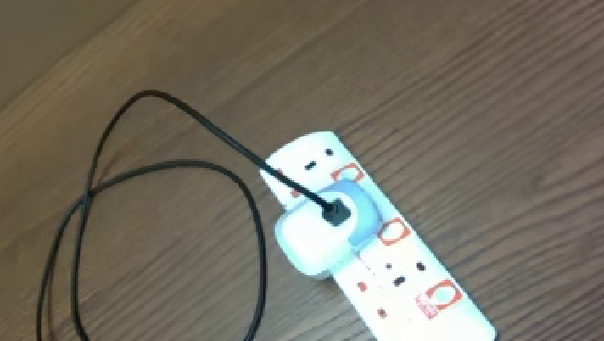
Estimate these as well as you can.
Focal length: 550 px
(1) Report the depth value at the spot at pixel (167,67).
Solution: around 53.3 centimetres
(2) The spot at pixel (250,82) nearer to the lens than the spot at pixel (577,87)? True or false?
Solution: false
(3) Between the spot at pixel (199,72) and the spot at pixel (499,85), which is further from where the shot was taken?
Solution: the spot at pixel (199,72)
(4) How far are the spot at pixel (323,44) and the spot at pixel (167,67) from each other?
Solution: around 15.2 centimetres
(5) What distance separates the spot at pixel (603,46) from the camera?
Solution: around 44.2 centimetres
(6) Give me the range from the camera to the spot at pixel (323,44).
Solution: around 49.8 centimetres
